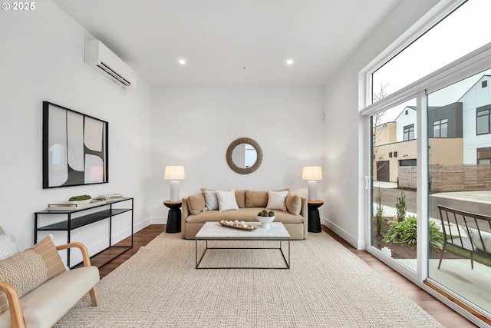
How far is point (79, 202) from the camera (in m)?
2.748
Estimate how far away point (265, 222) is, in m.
3.262
